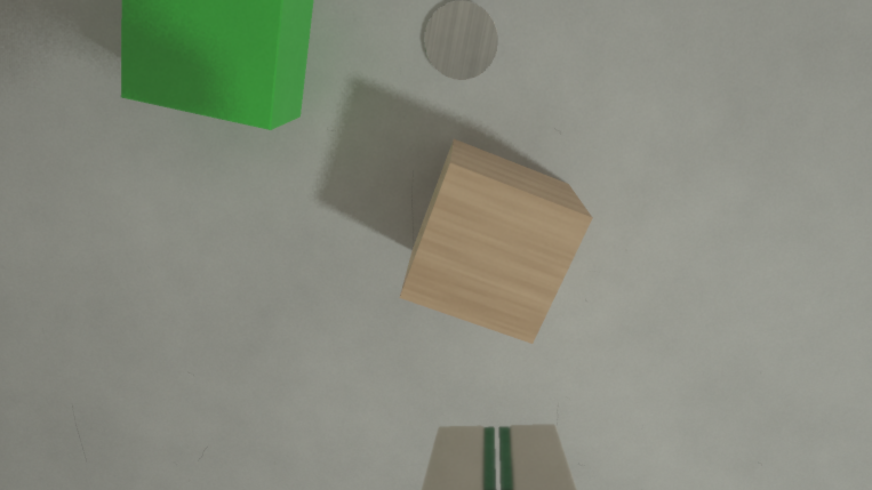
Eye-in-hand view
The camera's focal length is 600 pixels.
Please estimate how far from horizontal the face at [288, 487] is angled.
roughly 0°
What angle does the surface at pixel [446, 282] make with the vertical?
roughly 90°
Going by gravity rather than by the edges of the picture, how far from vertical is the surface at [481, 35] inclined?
roughly 90°
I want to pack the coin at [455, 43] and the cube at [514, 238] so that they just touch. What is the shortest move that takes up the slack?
roughly 20 mm
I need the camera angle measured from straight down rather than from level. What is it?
roughly 19°
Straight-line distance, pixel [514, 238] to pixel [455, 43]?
roughly 71 mm
